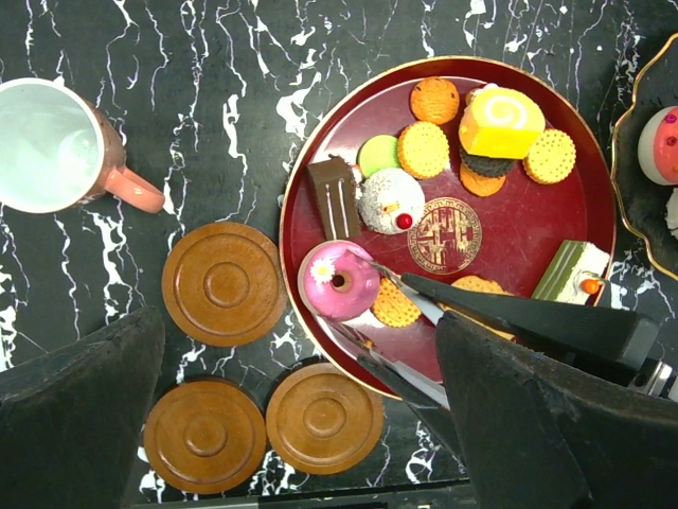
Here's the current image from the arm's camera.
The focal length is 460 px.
### In image pixel coordinates, with x growing rightward, does the pinkish cup @ (39, 145) have a smaller x value than the chocolate slab @ (334, 196)?
[A] yes
[B] no
A

### If the biscuit @ (394, 305) were in the middle of the frame, which direction, left or right, would the camera turn to put the pinkish cup @ (39, 145) there instead?
[A] right
[B] left
B

